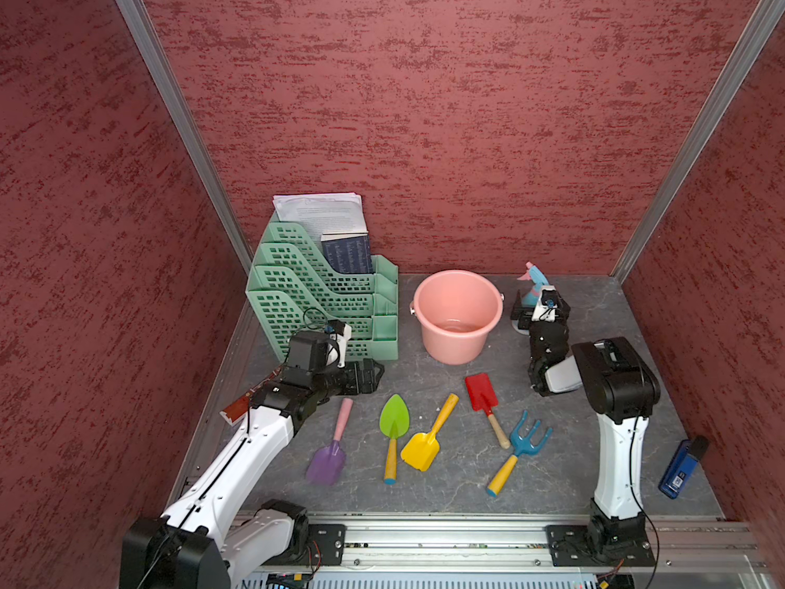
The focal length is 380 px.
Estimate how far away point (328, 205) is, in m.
1.00
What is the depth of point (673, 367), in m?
1.01
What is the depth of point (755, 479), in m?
0.76
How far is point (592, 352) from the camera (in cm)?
64.1
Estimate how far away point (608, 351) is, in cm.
67.4
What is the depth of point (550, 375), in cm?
81.1
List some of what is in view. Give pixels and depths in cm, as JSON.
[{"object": "purple toy shovel pink handle", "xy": [324, 465], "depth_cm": 85.0}, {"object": "green toy trowel", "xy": [394, 414], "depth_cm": 92.7}, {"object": "teal pink spray bottle", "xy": [534, 273], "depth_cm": 98.1}, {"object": "red toy spade wooden handle", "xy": [484, 397], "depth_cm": 96.2}, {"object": "blue toy rake yellow handle", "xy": [522, 447], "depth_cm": 88.6}, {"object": "yellow toy scoop", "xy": [420, 451], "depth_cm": 86.9}]
